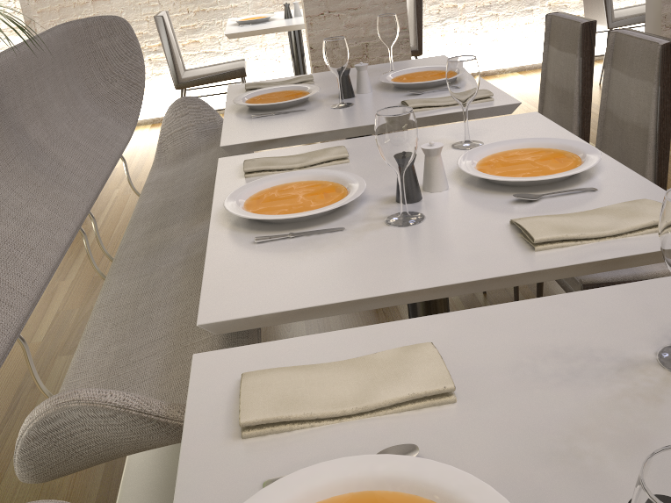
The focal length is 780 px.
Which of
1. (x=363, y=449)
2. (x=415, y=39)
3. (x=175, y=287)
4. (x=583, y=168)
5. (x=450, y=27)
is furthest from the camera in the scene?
(x=450, y=27)

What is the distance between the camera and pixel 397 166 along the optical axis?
60.0 inches

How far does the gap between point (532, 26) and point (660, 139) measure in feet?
14.1

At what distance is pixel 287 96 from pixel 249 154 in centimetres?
67

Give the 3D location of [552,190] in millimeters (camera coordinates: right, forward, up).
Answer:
(461, 1641, 129)

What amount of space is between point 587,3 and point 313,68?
2364 millimetres

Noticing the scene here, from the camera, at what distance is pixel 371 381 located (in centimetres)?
103

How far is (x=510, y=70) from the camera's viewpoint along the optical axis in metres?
6.43

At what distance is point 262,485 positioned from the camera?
90 cm

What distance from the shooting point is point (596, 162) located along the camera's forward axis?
167 cm

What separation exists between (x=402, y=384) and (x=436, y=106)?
1584mm

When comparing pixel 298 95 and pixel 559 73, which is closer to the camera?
pixel 298 95

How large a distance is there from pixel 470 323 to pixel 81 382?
102 centimetres

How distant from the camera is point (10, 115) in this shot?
2.33 m

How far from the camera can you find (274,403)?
1002mm

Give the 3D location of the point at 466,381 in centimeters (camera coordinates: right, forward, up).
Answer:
(17, 104, -17)

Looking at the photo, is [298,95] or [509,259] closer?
[509,259]

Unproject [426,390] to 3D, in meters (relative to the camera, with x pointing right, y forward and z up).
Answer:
(0.11, 0.99, -0.17)

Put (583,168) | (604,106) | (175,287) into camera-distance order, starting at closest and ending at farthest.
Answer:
(583,168), (175,287), (604,106)

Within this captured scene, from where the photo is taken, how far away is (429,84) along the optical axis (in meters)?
2.71

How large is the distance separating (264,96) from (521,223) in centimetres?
162

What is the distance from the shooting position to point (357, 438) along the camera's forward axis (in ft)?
3.13

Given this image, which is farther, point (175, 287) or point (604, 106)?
point (604, 106)
